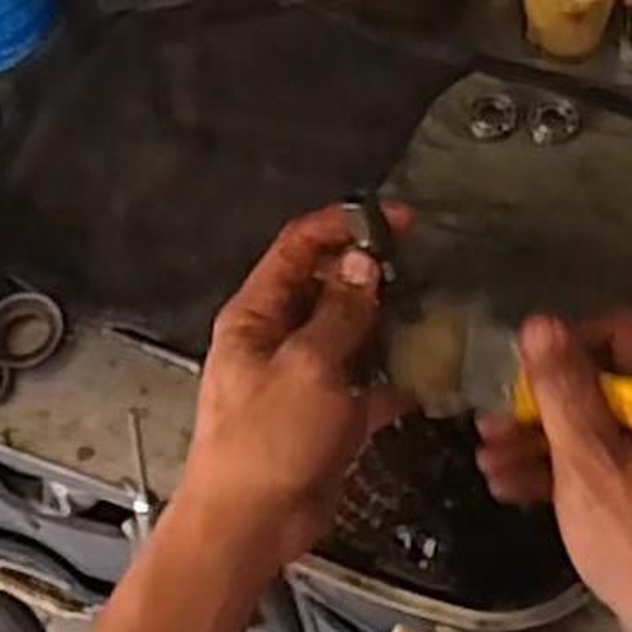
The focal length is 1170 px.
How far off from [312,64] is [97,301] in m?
0.203

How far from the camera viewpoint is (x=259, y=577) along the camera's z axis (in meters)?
0.452

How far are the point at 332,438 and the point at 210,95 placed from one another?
0.354 metres

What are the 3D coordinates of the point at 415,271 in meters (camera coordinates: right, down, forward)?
(0.058, -0.026, 0.673)

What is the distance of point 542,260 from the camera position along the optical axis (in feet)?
2.231

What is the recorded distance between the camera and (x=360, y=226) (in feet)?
1.583

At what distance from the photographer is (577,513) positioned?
1.396 feet

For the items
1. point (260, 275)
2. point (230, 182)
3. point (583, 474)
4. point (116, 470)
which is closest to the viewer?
point (583, 474)

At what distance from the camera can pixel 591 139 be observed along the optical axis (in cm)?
70.3

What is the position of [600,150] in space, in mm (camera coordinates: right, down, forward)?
(175, -101, 702)

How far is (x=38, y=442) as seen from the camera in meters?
0.654

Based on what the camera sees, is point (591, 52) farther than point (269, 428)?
Yes

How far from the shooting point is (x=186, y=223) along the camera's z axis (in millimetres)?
688

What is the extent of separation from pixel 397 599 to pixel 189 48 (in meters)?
0.377

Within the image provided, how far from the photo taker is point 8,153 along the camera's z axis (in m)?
0.736

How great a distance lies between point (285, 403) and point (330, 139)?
32.2 centimetres

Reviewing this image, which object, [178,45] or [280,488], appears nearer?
[280,488]

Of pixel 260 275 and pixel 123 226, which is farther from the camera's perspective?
pixel 123 226

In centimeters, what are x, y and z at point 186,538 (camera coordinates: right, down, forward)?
(-4.6, 8.0, 42.8)

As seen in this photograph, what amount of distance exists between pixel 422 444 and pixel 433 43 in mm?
277

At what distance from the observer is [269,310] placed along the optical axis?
474 mm

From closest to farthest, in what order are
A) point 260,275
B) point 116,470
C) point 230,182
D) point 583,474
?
1. point 583,474
2. point 260,275
3. point 116,470
4. point 230,182

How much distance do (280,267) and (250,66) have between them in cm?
29.7
